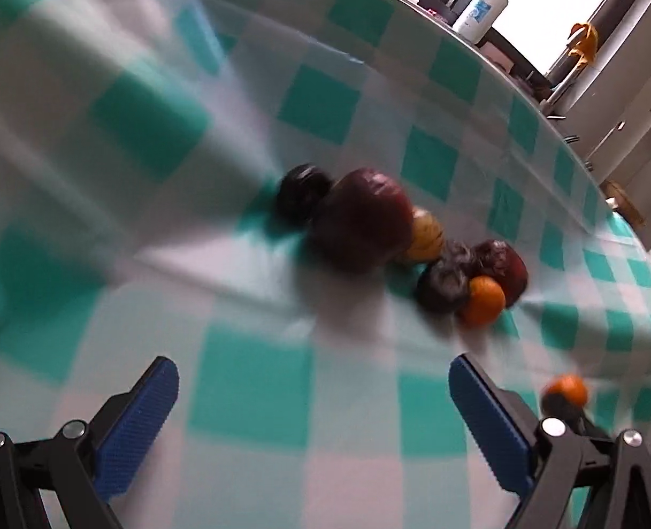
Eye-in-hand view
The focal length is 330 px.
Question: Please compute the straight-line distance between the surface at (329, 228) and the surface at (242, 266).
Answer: 5.4 cm

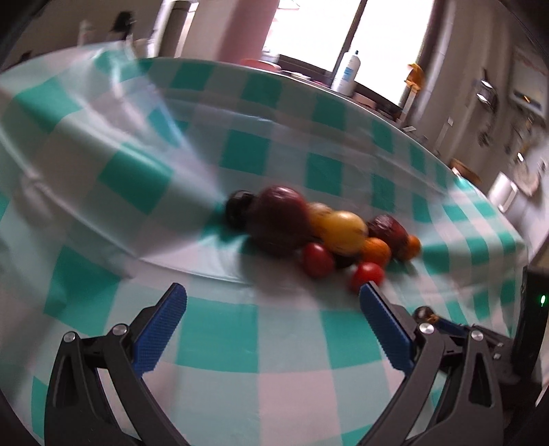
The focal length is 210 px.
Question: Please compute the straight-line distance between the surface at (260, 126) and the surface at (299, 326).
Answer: 24.9 cm

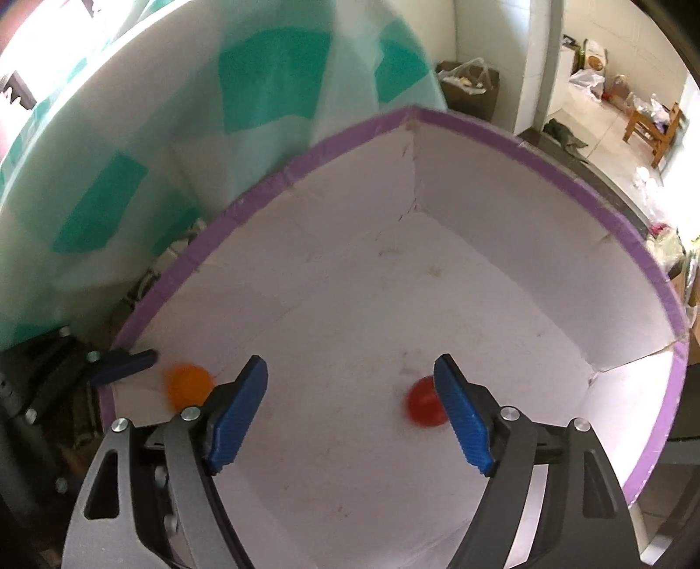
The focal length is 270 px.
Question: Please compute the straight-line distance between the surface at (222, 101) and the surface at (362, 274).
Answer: 17.8 cm

